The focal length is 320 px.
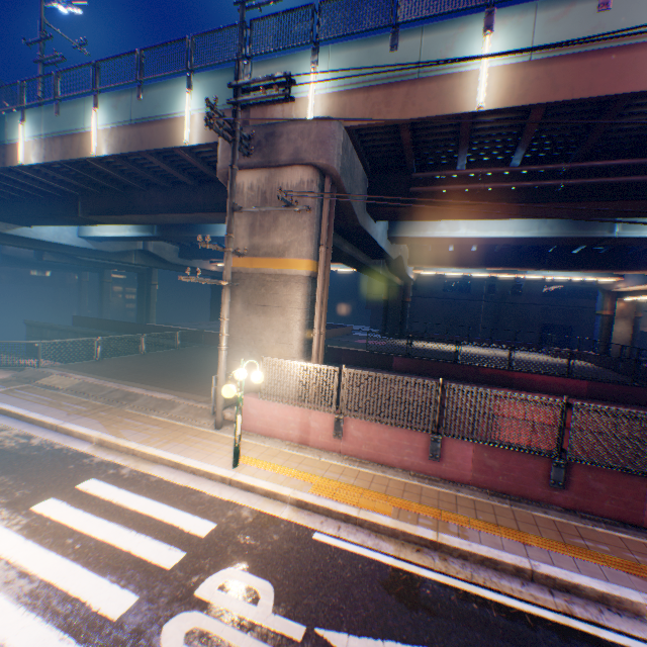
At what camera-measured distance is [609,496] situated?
6.31 metres

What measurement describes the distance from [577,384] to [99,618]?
1870cm

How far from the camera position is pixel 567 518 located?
20.6 feet

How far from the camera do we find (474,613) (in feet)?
14.4

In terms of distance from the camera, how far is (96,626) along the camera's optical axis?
385 centimetres

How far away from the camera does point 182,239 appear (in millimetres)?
24703

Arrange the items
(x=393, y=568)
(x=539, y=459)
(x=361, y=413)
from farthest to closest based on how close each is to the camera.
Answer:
1. (x=361, y=413)
2. (x=539, y=459)
3. (x=393, y=568)

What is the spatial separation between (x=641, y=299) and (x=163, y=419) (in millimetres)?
42014

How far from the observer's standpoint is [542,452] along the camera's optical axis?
6.53m

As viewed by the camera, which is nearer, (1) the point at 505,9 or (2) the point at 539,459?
(2) the point at 539,459

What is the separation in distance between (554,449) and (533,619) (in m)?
3.11

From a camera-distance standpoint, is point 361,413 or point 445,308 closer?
point 361,413

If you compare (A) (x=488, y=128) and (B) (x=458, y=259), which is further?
(B) (x=458, y=259)

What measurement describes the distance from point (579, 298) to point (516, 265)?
24.6 m

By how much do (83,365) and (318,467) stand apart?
12953 mm

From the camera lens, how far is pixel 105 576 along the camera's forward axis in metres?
4.51

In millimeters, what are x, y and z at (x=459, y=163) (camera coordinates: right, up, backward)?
(4847, 5712, -11531)

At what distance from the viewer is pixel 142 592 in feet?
14.1

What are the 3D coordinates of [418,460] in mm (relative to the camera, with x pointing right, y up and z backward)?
(2206, -3197, -7551)

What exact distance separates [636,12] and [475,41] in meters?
3.44

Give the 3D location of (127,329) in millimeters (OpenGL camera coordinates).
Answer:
(-15353, -436, -25391)

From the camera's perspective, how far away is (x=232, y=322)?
36.1ft

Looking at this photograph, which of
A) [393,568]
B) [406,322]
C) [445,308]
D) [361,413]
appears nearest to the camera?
[393,568]
